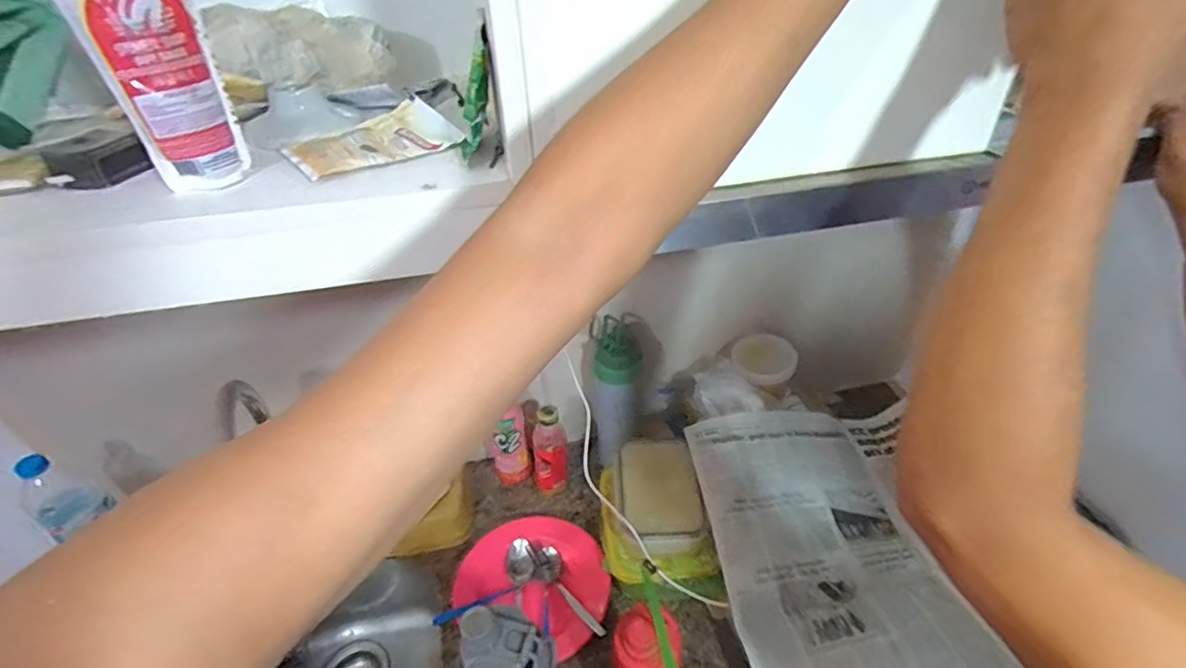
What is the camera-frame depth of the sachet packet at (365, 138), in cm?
45.7
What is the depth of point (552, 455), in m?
0.90
